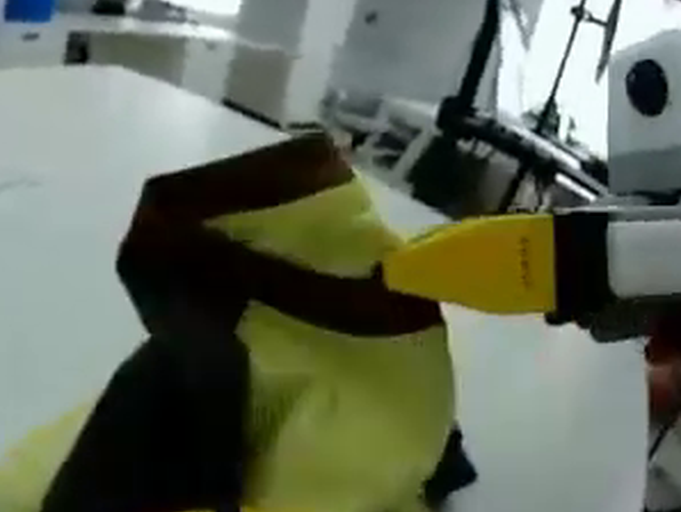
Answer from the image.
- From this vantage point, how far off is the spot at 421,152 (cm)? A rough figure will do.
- Estimated at 217 centimeters.
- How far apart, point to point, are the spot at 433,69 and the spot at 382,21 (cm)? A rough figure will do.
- The distance is about 74 centimeters.
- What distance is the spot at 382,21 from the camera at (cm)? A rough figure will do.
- Approximately 460 centimeters.
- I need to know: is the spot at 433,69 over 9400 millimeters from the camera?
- No.
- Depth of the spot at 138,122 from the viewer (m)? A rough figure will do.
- Maybe 0.62 meters.
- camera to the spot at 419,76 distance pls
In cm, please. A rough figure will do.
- Its depth is about 453 centimeters.
